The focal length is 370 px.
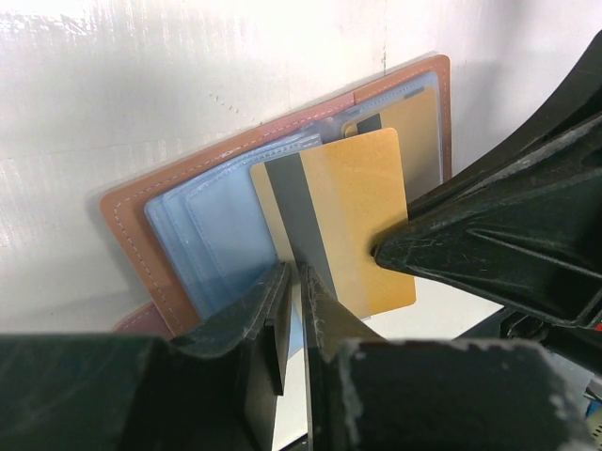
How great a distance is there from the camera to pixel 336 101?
0.468 ft

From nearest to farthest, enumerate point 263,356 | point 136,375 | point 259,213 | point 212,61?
point 136,375 → point 263,356 → point 212,61 → point 259,213

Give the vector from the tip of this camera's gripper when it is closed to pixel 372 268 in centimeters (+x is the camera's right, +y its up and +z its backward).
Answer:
(3.4, -0.1, -1.0)

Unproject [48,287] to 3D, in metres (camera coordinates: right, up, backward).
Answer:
(-0.077, -0.017, -0.109)

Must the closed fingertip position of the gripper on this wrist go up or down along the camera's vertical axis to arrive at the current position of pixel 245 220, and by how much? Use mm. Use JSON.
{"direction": "up", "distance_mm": 19}

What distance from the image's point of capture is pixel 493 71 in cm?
19.6

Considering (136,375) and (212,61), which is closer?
(136,375)

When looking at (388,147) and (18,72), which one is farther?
(388,147)

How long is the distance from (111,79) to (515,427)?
0.382ft

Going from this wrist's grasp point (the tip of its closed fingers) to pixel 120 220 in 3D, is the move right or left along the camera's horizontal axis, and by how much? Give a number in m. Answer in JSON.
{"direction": "left", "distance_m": 0.052}

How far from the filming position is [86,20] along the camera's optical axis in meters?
0.09

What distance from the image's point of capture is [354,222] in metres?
0.15

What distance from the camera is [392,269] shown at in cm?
15.0

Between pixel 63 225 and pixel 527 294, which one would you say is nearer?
pixel 63 225

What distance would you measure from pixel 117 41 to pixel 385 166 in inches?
3.79

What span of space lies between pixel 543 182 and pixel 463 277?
0.05m

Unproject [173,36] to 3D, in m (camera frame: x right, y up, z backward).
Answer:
(-0.038, 0.056, -0.107)

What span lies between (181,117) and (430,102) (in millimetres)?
115

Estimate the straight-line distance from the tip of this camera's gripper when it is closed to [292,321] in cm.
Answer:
2.6

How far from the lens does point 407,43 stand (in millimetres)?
157

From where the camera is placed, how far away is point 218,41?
0.374 ft

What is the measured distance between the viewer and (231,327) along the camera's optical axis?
0.08 m

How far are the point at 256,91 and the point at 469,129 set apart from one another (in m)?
0.13

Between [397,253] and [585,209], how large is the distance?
6.7 centimetres

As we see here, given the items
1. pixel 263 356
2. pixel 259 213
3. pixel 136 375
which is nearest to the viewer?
pixel 136 375

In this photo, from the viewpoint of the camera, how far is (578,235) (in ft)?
0.44

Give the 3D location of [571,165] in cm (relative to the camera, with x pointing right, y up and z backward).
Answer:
(9.0, 2.1, -12.3)
